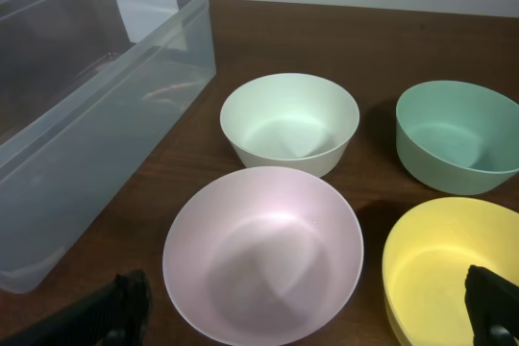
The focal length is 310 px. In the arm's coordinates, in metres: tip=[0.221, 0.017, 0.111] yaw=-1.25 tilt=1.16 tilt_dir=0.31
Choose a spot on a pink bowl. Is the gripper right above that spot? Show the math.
Pink bowl: pixel (263, 251)
Spot straight below the gripper: below the picture
Error right in the picture: about -0.026 m
Error up in the picture: about 0.076 m
Picture right, in the arm's axes = (cos(yaw), sin(yaw)) = (cos(-1.25), sin(-1.25)) = (0.315, -0.949)
Picture up, in the arm's axes = (-sin(yaw), cos(yaw)) = (0.949, 0.315)
Move = error right * picture right + error up * picture up = -0.026 * (0.315, -0.949) + 0.076 * (0.949, 0.315) = (0.064, 0.049) m
New position = tip + move = (0.221, 0.017) + (0.064, 0.049) = (0.285, 0.066) m
Length of the move = sqrt(0.064^2 + 0.049^2) = 0.081 m
Lined up (within 0.02 m)? 0.081 >= 0.02, so no
